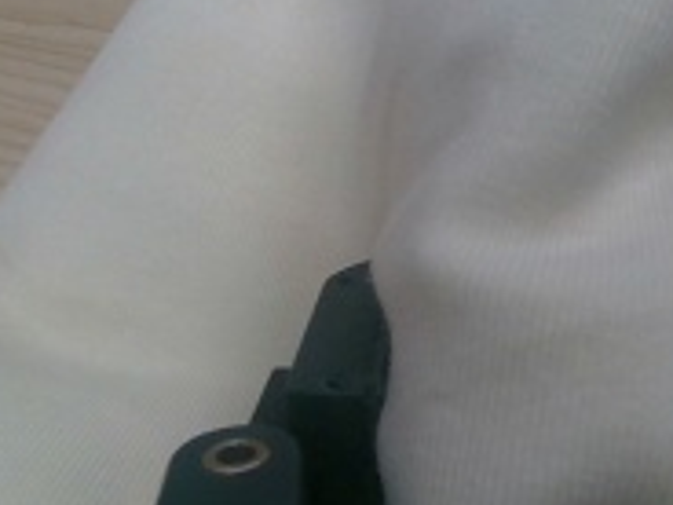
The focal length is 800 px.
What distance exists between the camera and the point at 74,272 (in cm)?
10.9

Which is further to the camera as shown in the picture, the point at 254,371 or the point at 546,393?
the point at 254,371

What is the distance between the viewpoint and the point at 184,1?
5.96 inches

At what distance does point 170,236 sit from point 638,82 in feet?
0.221

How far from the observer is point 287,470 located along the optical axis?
0.070 metres

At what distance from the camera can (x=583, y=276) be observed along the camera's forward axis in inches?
2.61

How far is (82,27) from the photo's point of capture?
15.7 centimetres

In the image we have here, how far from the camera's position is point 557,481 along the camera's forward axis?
60 mm

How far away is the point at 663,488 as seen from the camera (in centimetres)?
5.8

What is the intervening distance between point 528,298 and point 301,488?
0.026 m

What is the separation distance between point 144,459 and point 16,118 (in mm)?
75

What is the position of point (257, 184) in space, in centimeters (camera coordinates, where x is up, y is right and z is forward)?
(1.0, -1.1, 12.3)

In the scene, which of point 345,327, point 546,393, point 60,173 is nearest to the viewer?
point 546,393

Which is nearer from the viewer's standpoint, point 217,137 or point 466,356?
point 466,356

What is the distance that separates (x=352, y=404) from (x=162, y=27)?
94 millimetres

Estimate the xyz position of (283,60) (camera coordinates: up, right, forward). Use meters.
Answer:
(0.033, -0.008, 0.139)

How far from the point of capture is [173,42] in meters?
0.144

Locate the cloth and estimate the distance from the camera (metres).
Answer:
(590, 371), 0.062 metres
